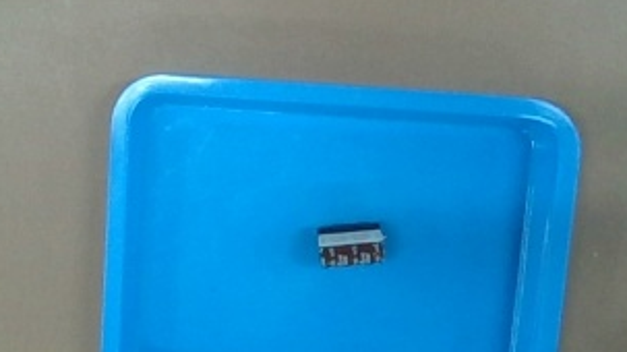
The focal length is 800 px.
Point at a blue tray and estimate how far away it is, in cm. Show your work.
Position in the image: (232, 332)
Opposite edges: (108, 248), (564, 279)
Size in the image = √((564 − 108)² + (279 − 248)²) = 457 px
Real size ≈ 33.1 cm
Depth = focal length × real size / size in the image = 800 × 33.1 / 457 = 57.9 cm
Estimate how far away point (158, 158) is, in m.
0.608
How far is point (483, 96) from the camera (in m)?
0.560
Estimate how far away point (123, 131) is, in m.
0.578
